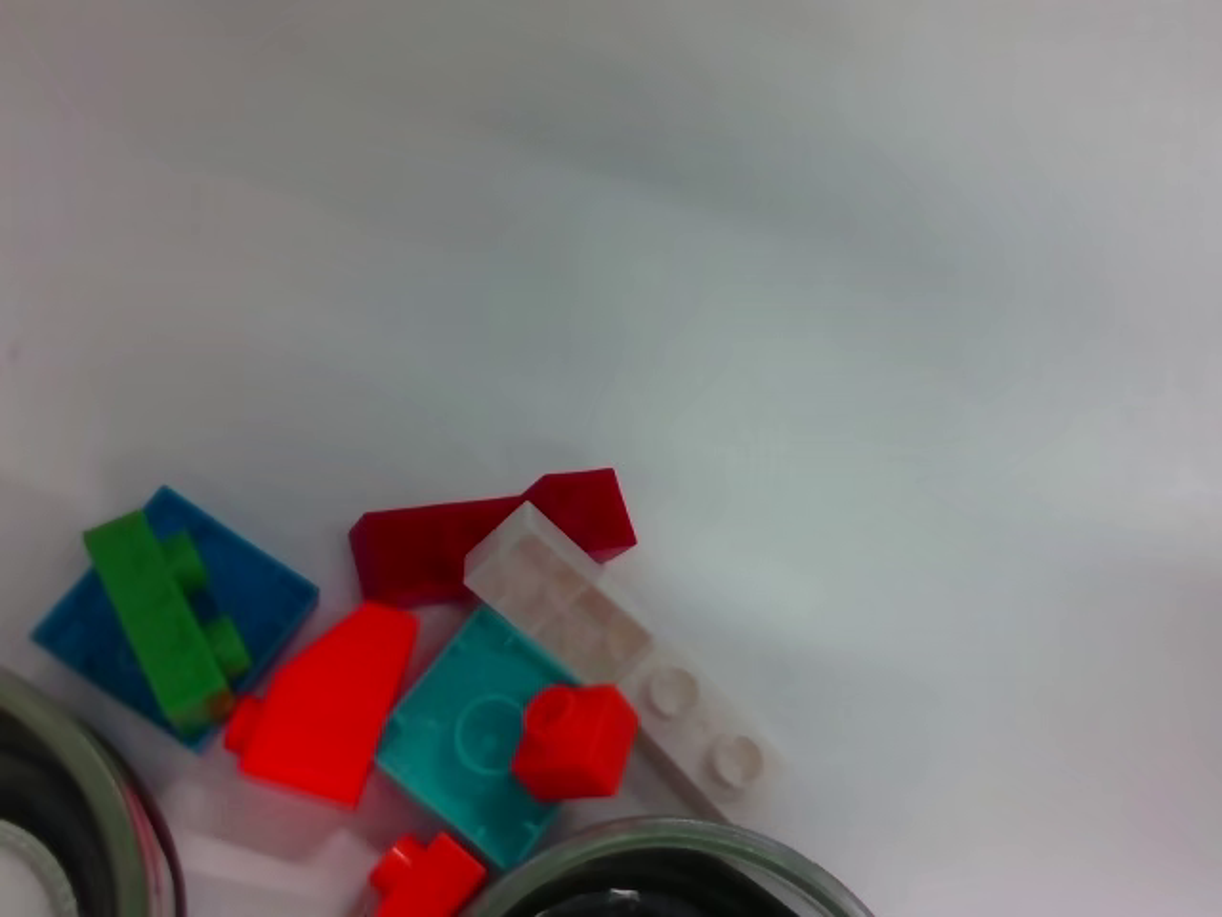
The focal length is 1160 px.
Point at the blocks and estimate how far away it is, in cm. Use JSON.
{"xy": [476, 669], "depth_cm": 19.5}
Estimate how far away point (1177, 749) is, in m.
0.23
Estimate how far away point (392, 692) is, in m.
0.19
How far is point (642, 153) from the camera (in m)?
0.25
